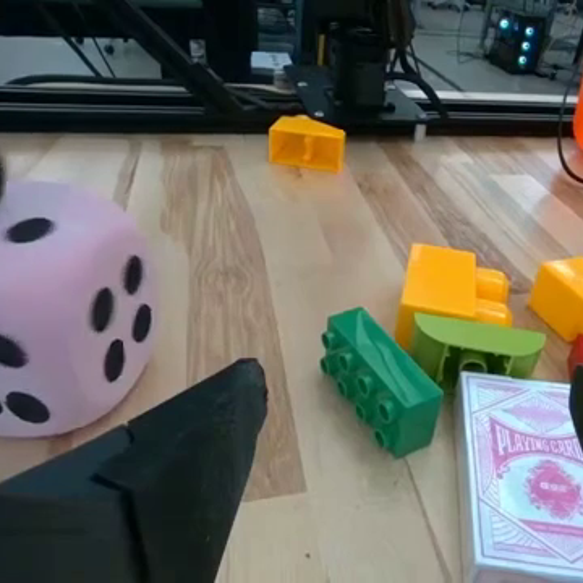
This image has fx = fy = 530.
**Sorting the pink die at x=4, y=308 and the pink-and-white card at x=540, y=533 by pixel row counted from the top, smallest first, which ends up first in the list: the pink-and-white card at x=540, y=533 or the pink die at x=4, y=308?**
the pink die

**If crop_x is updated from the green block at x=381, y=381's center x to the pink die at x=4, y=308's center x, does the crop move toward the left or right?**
left

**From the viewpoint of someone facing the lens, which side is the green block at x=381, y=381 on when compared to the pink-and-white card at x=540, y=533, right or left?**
right

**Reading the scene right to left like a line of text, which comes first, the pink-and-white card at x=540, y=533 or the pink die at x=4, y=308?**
the pink-and-white card

